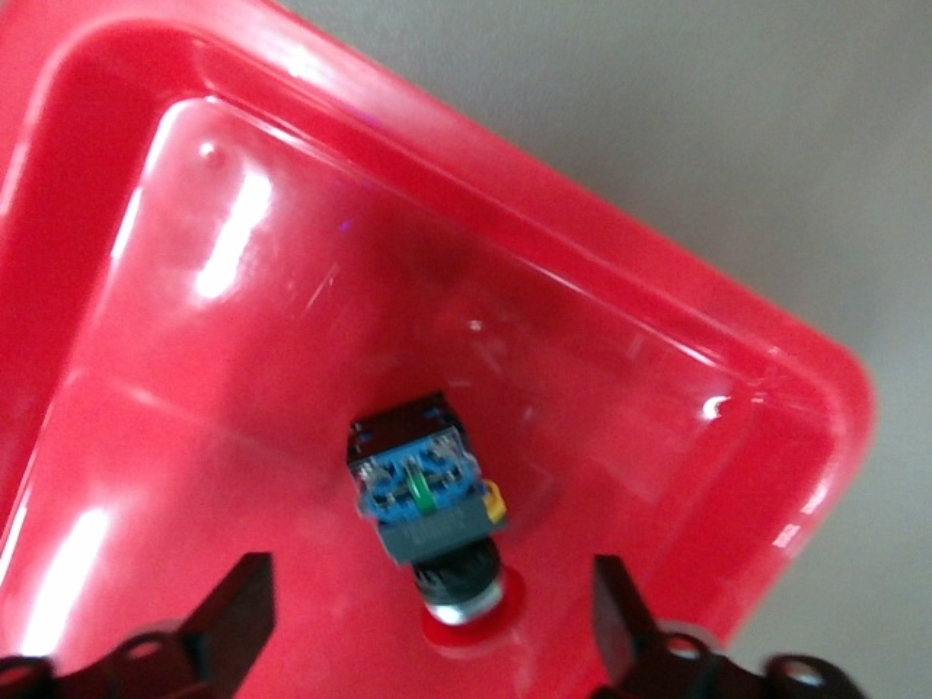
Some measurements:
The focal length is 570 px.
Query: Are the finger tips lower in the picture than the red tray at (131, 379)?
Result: Yes.
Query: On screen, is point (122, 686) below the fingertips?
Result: Yes.
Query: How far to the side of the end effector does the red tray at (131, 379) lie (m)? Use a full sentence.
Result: Lining my fingers up with the red tray at (131, 379) takes a sideways move of 0.09 m left.
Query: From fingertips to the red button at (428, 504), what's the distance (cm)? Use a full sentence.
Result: The gap between the jaw tips and the red button at (428, 504) is about 2 cm.
